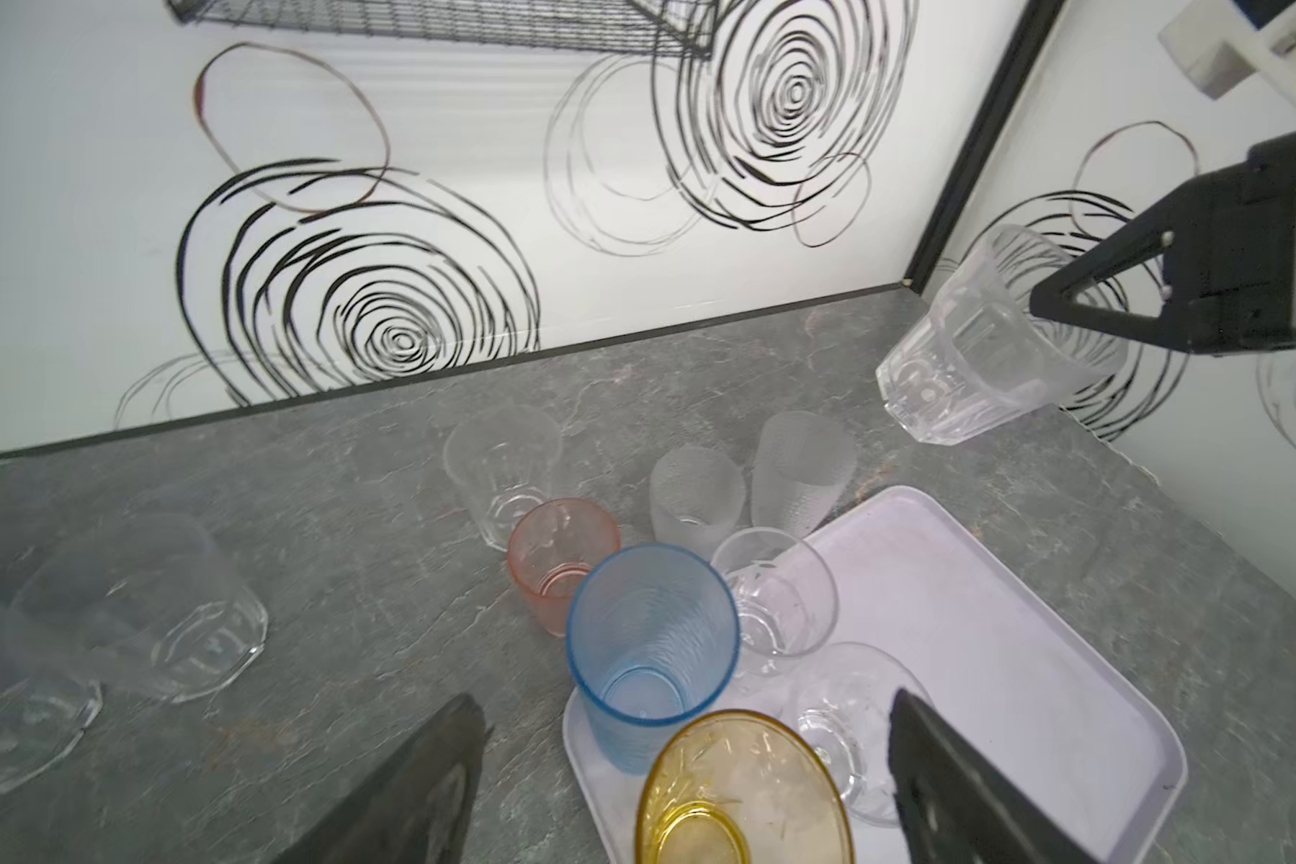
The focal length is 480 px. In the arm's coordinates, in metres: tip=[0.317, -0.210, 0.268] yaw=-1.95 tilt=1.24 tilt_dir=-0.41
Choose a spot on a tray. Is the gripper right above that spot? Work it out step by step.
Tray: at (1020, 685)
Going straight down, the gripper lands at: (646, 828)
Gap right in the image ≈ 0.291 m
Gap up in the image ≈ 0.103 m
Image right, in the arm's axes = (cos(yaw), sin(yaw)) = (cos(-1.95), sin(-1.95)) = (-0.370, -0.929)
Image up, in the arm's axes = (-sin(yaw), cos(yaw)) = (0.929, -0.370)
Move = gap right · image right + gap up · image up = 0.291 · (-0.370, -0.929) + 0.103 · (0.929, -0.370) = (-0.012, -0.308) m
Target = tip + move = (0.317, -0.210) + (-0.012, -0.308) = (0.305, -0.518) m
Distance to move = √((-0.012)² + (-0.308)²) = 0.308 m
Lined up (within 0.02 m)? 0.308 ≥ 0.02, so no
